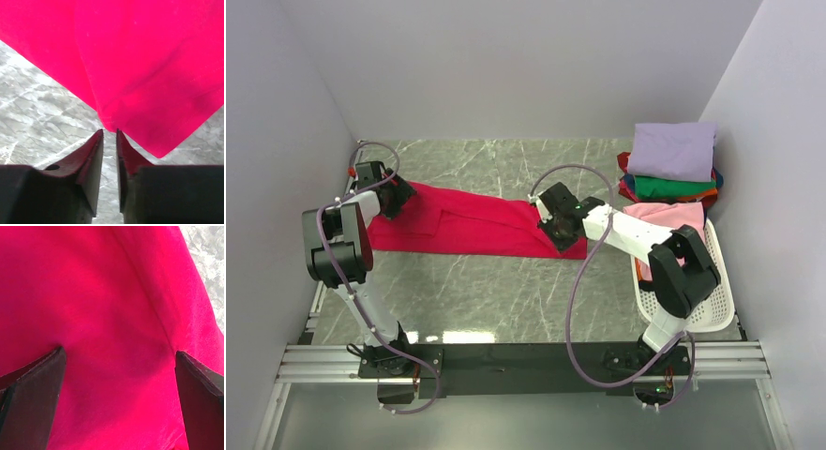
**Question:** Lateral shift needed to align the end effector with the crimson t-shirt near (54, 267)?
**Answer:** Left 0.034 metres.

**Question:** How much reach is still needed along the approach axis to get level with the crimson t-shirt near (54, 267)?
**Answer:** Roughly 0.026 metres.

